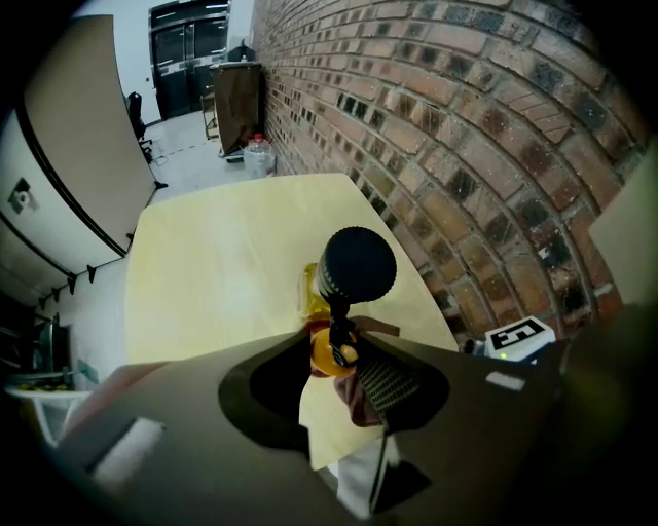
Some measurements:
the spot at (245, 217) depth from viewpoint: 28 cm.
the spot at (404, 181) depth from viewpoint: 33 cm.
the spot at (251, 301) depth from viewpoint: 20 cm.
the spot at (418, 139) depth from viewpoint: 25 cm.
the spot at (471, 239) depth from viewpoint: 24 cm.
